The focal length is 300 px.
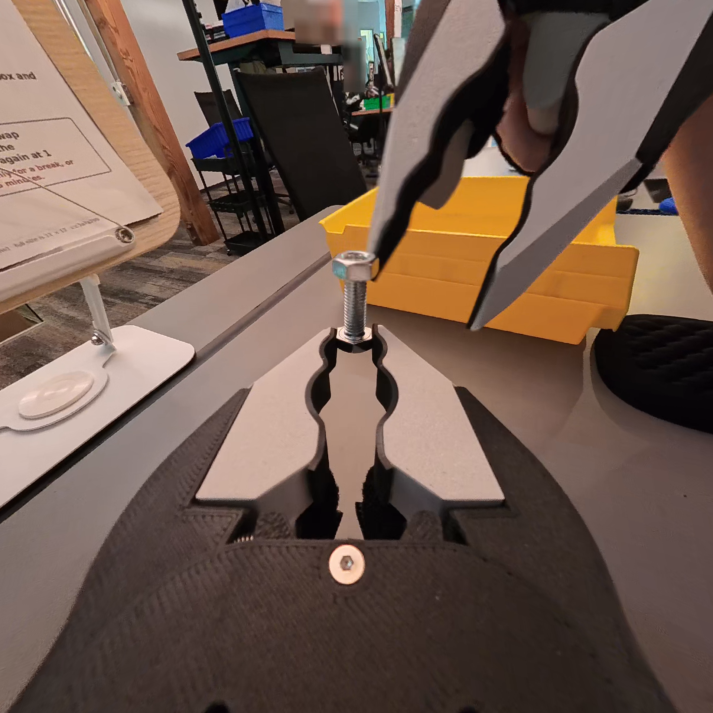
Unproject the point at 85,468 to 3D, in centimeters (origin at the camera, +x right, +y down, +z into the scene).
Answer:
(-21.8, 9.1, 24.1)

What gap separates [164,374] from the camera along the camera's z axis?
1.038ft

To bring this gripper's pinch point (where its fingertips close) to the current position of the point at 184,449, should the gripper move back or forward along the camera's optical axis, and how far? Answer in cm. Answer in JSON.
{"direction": "back", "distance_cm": 7.8}

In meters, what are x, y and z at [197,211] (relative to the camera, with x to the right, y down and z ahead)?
(-1.388, -1.268, 2.616)

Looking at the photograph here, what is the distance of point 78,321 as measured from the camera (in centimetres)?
195.7

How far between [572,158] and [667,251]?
0.48 meters

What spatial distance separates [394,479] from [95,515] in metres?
0.25

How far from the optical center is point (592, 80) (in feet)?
0.29

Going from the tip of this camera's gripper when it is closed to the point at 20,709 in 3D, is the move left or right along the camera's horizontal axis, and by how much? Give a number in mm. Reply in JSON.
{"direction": "left", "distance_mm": 44}

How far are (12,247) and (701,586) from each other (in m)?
0.44

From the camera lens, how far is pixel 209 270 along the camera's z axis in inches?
91.83

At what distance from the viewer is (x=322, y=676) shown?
3.9 cm

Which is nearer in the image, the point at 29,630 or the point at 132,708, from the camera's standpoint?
the point at 132,708

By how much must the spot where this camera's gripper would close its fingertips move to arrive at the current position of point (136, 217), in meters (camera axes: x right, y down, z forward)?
(-0.183, -0.101, 0.097)

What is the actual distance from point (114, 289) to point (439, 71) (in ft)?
9.46

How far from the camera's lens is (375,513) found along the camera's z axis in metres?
0.19

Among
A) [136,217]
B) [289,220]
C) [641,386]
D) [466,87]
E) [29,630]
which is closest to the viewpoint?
[466,87]

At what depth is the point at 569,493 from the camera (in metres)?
0.19

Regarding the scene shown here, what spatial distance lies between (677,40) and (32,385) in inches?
20.10

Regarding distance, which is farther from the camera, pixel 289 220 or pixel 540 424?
pixel 289 220

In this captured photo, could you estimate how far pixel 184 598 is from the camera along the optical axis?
47mm

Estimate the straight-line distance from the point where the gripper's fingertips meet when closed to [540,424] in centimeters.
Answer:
17.5

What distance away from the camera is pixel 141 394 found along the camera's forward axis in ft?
0.97

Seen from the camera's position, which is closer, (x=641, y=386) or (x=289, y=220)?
(x=641, y=386)

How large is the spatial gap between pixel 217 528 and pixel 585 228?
49.2 cm

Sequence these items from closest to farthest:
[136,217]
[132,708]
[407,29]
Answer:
[132,708]
[136,217]
[407,29]

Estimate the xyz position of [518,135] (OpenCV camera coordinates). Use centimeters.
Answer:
(7.9, -10.8, 14.7)
